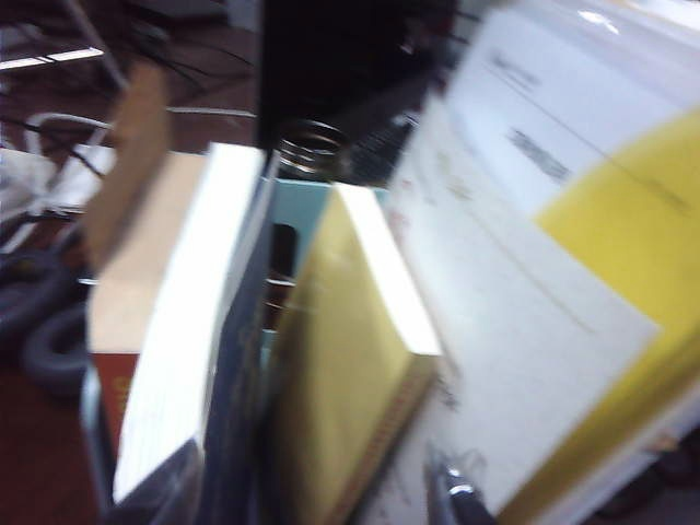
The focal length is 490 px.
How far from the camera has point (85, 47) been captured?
779mm

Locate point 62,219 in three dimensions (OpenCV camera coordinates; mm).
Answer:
(-312, -47, 526)

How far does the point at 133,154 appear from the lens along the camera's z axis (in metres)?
0.20

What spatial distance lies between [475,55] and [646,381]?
0.669 ft

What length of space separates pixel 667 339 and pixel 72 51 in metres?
0.90

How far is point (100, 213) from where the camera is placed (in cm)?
17.0

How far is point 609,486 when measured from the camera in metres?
0.18

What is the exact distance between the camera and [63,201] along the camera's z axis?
55.1cm

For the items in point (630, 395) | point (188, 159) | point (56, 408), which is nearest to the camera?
point (630, 395)

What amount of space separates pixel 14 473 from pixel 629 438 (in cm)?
35.8

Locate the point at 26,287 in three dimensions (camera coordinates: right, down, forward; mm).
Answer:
(-269, 19, 403)

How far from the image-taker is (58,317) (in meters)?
0.39

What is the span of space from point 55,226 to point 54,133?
20.2 centimetres

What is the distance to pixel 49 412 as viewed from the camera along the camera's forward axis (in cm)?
36.2

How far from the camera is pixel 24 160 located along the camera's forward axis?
21.95 inches

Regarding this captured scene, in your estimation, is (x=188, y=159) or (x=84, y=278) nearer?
(x=188, y=159)

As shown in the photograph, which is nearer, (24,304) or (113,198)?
(113,198)

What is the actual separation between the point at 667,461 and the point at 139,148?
1.149ft

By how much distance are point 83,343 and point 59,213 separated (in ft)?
0.71

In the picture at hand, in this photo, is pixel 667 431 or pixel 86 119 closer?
pixel 667 431

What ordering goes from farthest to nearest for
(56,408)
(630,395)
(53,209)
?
1. (53,209)
2. (56,408)
3. (630,395)

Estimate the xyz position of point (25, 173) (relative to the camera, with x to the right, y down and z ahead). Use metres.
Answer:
(-0.367, -0.100, 0.548)

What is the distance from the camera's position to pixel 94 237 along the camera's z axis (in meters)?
0.16
